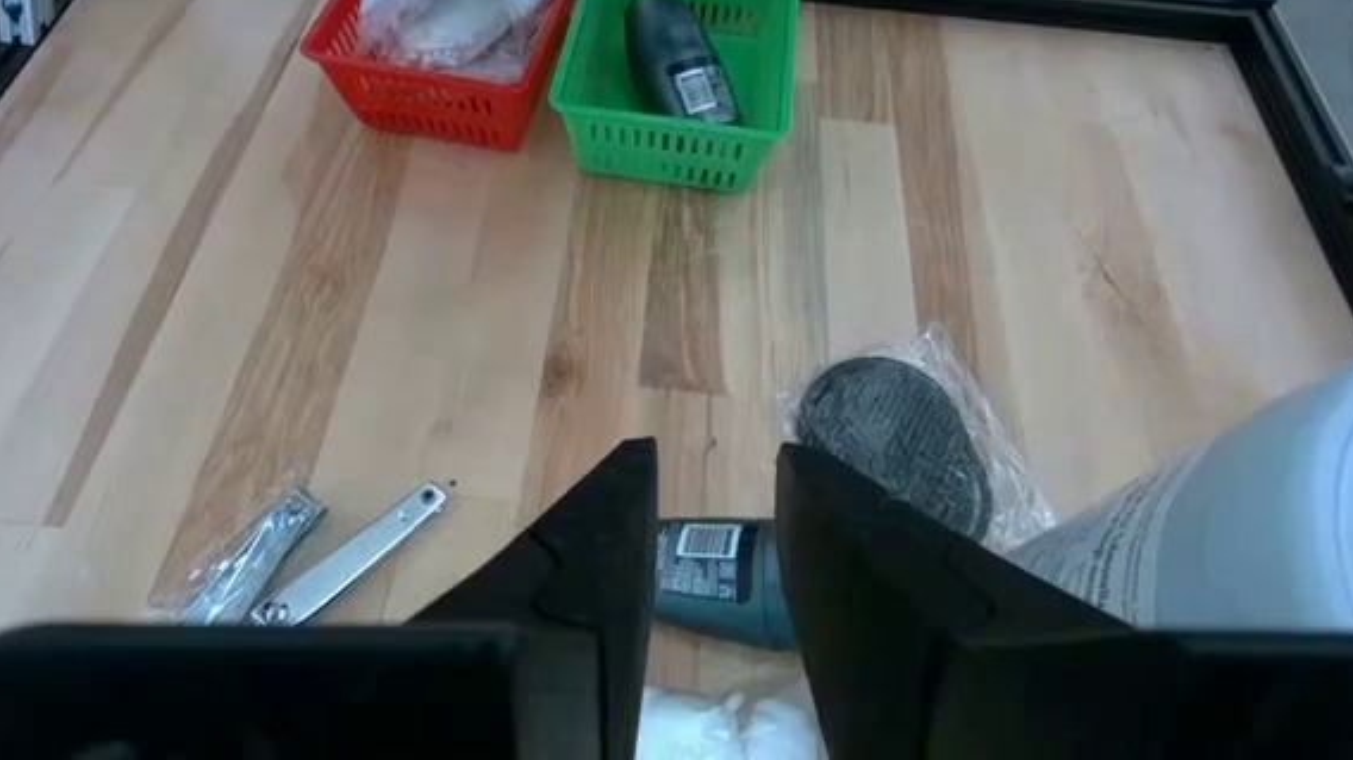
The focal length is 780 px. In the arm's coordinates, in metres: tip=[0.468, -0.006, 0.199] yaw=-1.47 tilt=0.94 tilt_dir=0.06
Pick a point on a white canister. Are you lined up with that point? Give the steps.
White canister: pixel (1249, 542)
Where the gripper would land if lowered straight down: (642, 694)
Offset right in the picture ≈ 0.078 m
Offset up in the picture ≈ -0.008 m (as if seen from straight overhead; perspective puts the point's pixel above the landing spot)
Picture right, in the arm's axes = (cos(yaw), sin(yaw)) = (cos(-1.47), sin(-1.47)) = (0.101, -0.995)
Picture up, in the arm's axes = (-sin(yaw), cos(yaw)) = (0.995, 0.101)
Move = offset right * picture right + offset up * picture up = 0.078 * (0.101, -0.995) + (-0.008) * (0.995, 0.101) = (0.000, -0.078) m
Goal = tip + move = (0.468, -0.006) + (0.000, -0.078) = (0.468, -0.084) m
Length of the move = sqrt(0.000^2 + (-0.078)^2) = 0.078 m
Lined up (within 0.02 m)? 0.078 >= 0.02, so no
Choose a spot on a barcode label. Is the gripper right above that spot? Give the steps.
Barcode label: pixel (708, 542)
Where the gripper would land if lowered straight down: (642, 694)
Offset right in the picture ≈ 0.022 m
Offset up in the picture ≈ 0.047 m
Picture right, in the arm's axes = (cos(yaw), sin(yaw)) = (cos(-1.47), sin(-1.47)) = (0.101, -0.995)
Picture up, in the arm's axes = (-sin(yaw), cos(yaw)) = (0.995, 0.101)
Move = offset right * picture right + offset up * picture up = 0.022 * (0.101, -0.995) + 0.047 * (0.995, 0.101) = (0.049, -0.017) m
Goal = tip + move = (0.468, -0.006) + (0.049, -0.017) = (0.517, -0.023) m
Length of the move = sqrt(0.049^2 + (-0.017)^2) = 0.052 m
Lined up (within 0.02 m)? 0.052 >= 0.02, so no
